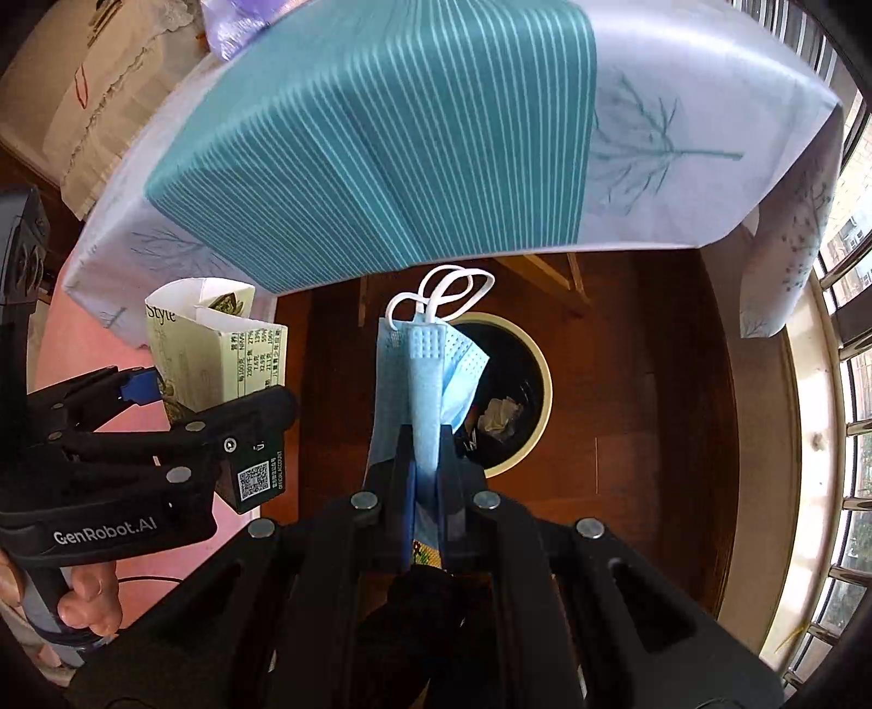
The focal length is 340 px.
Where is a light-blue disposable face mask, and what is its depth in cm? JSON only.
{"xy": [428, 365], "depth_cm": 9.9}
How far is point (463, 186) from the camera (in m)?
0.141
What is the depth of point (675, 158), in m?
0.105
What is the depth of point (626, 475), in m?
0.555
